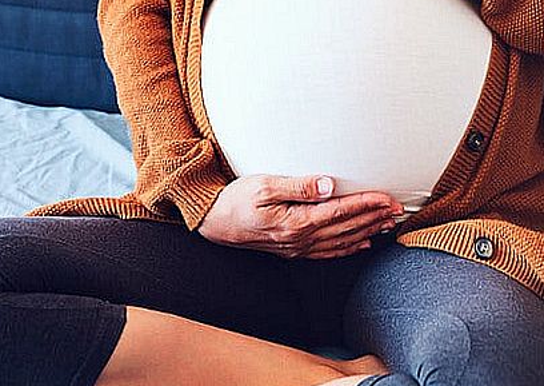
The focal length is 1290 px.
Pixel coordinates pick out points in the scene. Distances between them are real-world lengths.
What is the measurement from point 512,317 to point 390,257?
0.58 feet

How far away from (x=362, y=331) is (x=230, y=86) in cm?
25

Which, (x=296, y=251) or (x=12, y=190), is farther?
(x=12, y=190)

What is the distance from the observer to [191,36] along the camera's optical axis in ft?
3.98

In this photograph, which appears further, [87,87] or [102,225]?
[87,87]

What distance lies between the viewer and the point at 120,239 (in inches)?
45.3

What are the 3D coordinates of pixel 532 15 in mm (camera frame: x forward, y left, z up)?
(1114, -224, 152)

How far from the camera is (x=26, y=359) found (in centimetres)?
101

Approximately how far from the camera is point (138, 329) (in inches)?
40.7

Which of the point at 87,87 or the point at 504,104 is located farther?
the point at 87,87

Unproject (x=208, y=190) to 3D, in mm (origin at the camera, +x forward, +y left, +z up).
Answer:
(1159, 57, 2)

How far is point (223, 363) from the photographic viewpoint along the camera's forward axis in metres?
1.06

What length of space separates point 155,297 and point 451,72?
32cm

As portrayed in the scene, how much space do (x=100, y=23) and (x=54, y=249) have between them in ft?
1.09

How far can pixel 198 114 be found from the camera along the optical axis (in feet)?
3.95

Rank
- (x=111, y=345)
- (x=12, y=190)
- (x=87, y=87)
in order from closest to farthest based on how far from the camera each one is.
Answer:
1. (x=111, y=345)
2. (x=12, y=190)
3. (x=87, y=87)

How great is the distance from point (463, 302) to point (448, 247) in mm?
94

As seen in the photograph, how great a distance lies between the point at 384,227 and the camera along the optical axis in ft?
3.70

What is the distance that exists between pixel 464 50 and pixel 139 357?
38cm

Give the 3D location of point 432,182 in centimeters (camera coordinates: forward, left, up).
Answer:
(113, -14, 1)

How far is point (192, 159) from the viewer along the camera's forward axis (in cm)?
117

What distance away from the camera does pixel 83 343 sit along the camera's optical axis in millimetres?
1017

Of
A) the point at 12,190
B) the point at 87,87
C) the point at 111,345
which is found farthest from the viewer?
the point at 87,87
